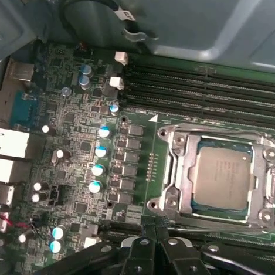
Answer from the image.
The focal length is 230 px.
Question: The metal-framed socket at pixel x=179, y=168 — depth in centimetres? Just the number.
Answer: 17.5

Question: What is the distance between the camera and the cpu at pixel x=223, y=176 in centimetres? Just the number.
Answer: 17.2

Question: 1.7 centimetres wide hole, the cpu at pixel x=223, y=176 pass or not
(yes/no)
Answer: No.

